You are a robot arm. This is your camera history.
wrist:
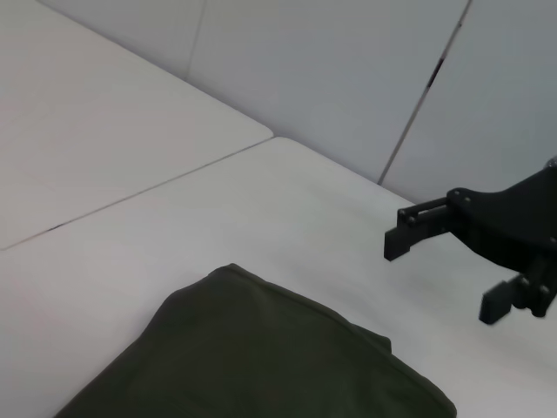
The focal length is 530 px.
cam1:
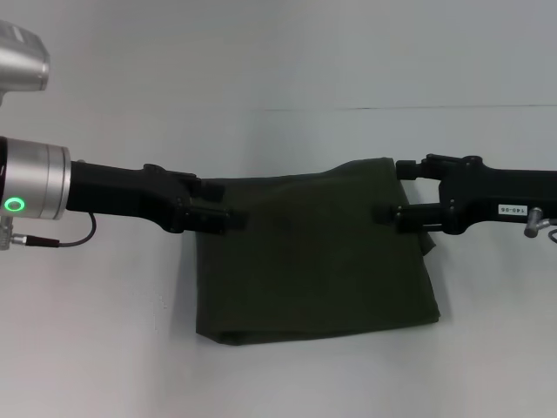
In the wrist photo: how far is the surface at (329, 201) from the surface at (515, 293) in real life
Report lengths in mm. About 405 mm.
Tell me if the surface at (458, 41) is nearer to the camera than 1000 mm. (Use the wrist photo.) Yes.
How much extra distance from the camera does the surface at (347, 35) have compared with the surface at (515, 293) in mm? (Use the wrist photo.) About 449 mm.
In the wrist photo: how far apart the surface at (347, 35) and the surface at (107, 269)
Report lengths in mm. About 499 mm.
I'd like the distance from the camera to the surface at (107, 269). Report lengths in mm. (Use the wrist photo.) About 446 mm.
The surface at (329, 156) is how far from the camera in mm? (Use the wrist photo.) About 839 mm.
